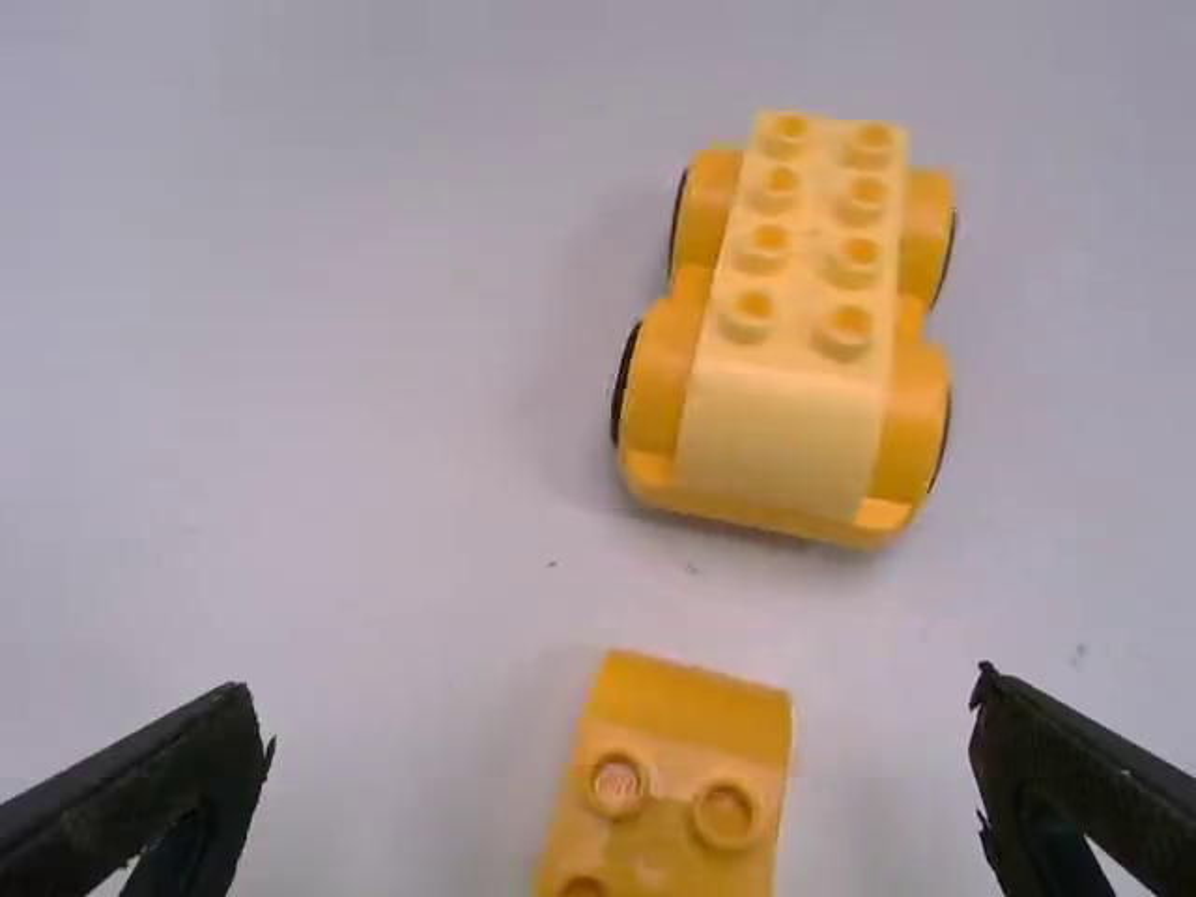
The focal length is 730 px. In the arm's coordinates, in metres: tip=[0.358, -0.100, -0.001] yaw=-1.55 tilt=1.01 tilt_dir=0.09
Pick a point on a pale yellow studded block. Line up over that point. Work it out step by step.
Pale yellow studded block: at (782, 415)
Spot straight below the gripper: (628, 739)
Error right in the image ≈ 0.027 m
Error up in the image ≈ 0.047 m
Image right, in the arm's axes = (cos(yaw), sin(yaw)) = (cos(-1.55), sin(-1.55)) = (0.021, -1.000)
Image up, in the arm's axes = (-sin(yaw), cos(yaw)) = (1.000, 0.021)
Move = error right × image right + error up × image up = 0.027 × (0.021, -1.000) + 0.047 × (1.000, 0.021) = (0.048, -0.026) m
Target = tip + move = (0.358, -0.100) + (0.048, -0.026) = (0.406, -0.126) m
Length of the move = √(0.048² + (-0.026)²) = 0.055 m
Lined up to begin with (within 0.02 m)? 0.055 ≥ 0.02, so no
